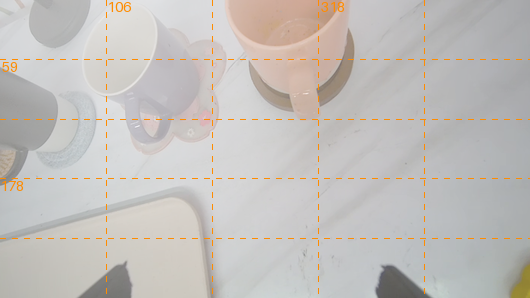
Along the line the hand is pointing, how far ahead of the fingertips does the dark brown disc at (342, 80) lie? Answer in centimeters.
~18.1 centimeters.

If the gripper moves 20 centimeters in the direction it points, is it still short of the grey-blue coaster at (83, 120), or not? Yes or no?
Yes.

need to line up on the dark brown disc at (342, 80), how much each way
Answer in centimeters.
Right: 9.1 centimeters; up: 2.3 centimeters.

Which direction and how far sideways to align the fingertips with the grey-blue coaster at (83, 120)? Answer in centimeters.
Left: 22.4 centimeters.

